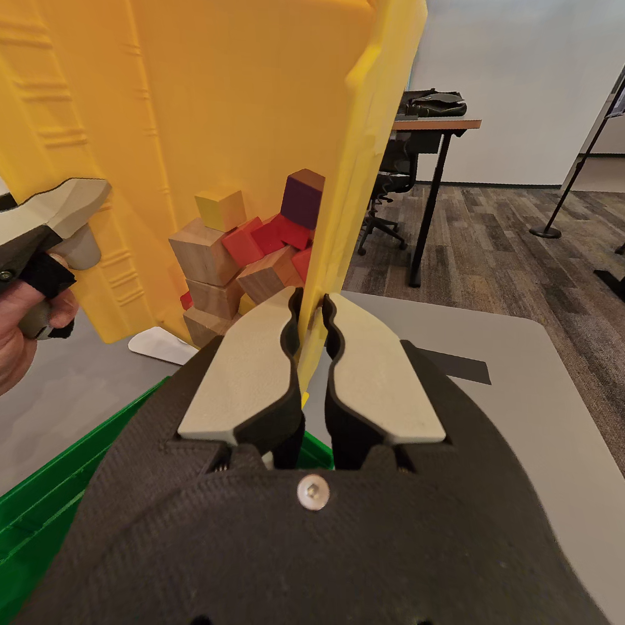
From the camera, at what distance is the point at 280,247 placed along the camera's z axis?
0.599 feet

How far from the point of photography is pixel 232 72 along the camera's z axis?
0.156 metres

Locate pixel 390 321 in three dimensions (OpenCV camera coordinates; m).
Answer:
(0.156, 0.019, 0.526)

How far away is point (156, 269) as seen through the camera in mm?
259

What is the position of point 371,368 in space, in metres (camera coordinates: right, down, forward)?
(0.018, 0.017, 0.081)

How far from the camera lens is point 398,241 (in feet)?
8.000

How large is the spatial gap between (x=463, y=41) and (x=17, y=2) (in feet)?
14.773

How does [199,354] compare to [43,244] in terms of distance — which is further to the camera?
[43,244]

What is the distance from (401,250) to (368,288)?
2.289 feet

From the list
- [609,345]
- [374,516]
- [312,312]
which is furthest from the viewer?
[609,345]

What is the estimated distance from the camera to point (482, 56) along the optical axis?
301.1 centimetres

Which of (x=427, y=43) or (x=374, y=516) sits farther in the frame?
(x=427, y=43)

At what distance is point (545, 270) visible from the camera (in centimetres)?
196.5

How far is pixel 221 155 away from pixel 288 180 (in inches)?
2.87

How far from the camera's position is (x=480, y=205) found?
3159 millimetres

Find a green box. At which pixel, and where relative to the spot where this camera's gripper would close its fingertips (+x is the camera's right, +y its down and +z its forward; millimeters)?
[50,490], offset (-242, 174, 99)

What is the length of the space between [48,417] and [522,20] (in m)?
4.818

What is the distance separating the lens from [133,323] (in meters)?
0.267
